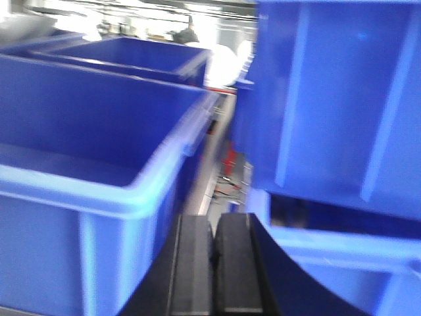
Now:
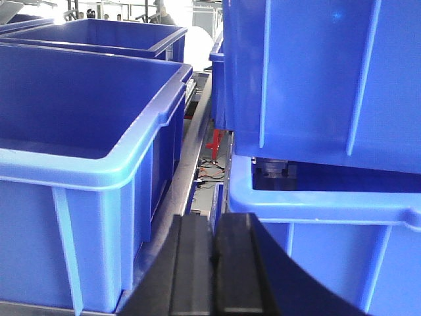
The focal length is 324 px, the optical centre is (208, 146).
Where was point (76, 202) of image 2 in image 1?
[99, 226]
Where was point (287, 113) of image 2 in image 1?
[305, 153]
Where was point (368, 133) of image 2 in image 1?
[385, 180]
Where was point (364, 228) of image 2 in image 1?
[376, 275]
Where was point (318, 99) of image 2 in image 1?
[335, 143]
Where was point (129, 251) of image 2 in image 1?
hidden
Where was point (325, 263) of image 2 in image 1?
hidden
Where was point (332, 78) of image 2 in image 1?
[351, 124]
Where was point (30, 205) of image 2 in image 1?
[56, 225]
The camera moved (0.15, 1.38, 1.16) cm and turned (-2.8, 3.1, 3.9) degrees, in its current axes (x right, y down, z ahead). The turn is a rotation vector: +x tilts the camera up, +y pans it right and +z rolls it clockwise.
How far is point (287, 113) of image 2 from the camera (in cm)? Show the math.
Same point in image 1: (305, 153)
Lens distortion: small
With the camera's turn undone = (305, 153) rotated by (2.8, -3.1, -3.9) degrees = (286, 131)
Disparity in y = 131 − 113 = 18 px
Pixels from centre = 131 − 146 = -15 px
Depth = (focal length × move down − pixels from centre × move ahead) / disparity = (324 × 1.38 − (-15) × 1.16) / 18 = (447.12 − (-17.4)) / 18 = 464.52 / 18 = 25.8 cm
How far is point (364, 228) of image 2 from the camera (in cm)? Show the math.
Same point in image 1: (376, 275)
Lens distortion: small
With the camera's turn undone = (376, 275) rotated by (2.8, -3.1, -3.9) degrees = (359, 243)
Disparity in y = 243 − 228 = 15 px
Pixels from centre = 243 − 146 = 97 px
Depth = (focal length × move down − pixels from centre × move ahead) / disparity = (324 × 1.38 − 97 × 1.16) / 15 = (447.12 − 112.52) / 15 = 334.6 / 15 = 22.3 cm
